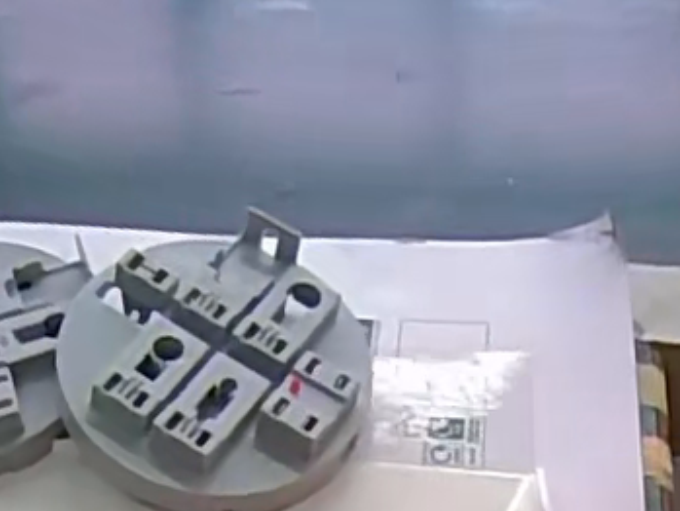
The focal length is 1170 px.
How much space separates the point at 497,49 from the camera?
105.8 centimetres

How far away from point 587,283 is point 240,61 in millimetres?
748

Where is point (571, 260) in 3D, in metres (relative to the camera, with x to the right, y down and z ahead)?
(0.082, 0.002, 0.426)

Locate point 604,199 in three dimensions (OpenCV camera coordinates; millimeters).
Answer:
(292, -59, 1344)

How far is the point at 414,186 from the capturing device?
1288 millimetres

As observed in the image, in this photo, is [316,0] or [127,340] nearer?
[127,340]

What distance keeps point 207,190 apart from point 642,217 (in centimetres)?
49.5

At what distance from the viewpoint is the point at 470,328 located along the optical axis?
0.43 m

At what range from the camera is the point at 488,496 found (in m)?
0.37

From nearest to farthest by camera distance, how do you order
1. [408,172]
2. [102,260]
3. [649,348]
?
1. [649,348]
2. [102,260]
3. [408,172]

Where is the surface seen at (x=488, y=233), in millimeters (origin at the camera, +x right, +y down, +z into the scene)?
(166, -24, 1351)

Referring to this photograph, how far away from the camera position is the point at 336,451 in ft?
1.20

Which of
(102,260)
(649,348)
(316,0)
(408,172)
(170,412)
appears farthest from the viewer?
(408,172)

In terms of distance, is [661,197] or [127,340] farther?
[661,197]

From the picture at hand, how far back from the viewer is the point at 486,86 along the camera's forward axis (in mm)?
1120

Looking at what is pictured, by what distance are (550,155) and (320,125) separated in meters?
0.24

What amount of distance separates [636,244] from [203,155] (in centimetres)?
52.4

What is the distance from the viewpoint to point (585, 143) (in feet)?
4.00

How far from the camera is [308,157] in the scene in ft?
4.07

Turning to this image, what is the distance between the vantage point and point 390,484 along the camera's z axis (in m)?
0.37

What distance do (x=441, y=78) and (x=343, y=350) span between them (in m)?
0.75

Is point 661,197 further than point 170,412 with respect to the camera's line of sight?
Yes

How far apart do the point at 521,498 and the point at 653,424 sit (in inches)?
2.31
